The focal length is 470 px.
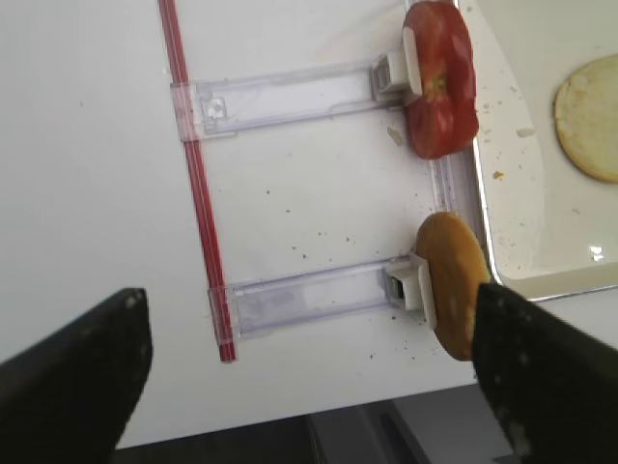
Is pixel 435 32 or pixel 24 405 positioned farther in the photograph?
pixel 435 32

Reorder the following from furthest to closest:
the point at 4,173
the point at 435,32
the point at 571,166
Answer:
the point at 571,166, the point at 4,173, the point at 435,32

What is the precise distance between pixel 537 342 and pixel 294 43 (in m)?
0.275

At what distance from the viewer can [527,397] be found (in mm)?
82

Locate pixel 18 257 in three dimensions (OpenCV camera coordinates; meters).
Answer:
(-0.192, 0.032, 0.314)

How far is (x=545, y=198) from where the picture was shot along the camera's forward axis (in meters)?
0.334

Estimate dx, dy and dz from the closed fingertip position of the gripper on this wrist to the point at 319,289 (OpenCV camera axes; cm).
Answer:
(0.5, 2.8, 20.8)

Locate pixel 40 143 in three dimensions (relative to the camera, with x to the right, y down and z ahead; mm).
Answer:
(-176, -43, 311)

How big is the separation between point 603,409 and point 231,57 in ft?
0.976

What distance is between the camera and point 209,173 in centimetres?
32.0

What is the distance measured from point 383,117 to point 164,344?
25.0 cm

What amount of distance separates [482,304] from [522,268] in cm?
25.8

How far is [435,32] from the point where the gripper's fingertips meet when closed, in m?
0.201

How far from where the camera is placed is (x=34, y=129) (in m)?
0.310

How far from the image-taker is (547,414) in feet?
0.248

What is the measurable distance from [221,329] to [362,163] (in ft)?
0.489

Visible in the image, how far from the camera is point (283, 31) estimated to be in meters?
0.318

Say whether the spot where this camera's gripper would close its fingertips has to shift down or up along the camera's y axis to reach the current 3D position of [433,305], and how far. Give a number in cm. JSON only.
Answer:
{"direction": "down", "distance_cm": 2.9}

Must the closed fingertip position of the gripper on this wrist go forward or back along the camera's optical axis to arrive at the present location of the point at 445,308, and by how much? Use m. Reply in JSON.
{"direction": "forward", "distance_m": 0.144}

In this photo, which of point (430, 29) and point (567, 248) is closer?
point (430, 29)

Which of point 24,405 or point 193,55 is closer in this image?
point 24,405

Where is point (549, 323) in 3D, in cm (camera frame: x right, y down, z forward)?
(4.4, 2.1, 8.8)

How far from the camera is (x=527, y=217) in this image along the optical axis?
0.334 metres

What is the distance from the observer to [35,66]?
308 mm

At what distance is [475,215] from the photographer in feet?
1.087

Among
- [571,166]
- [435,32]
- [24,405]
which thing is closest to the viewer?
[24,405]

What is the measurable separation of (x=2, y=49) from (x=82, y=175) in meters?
0.094
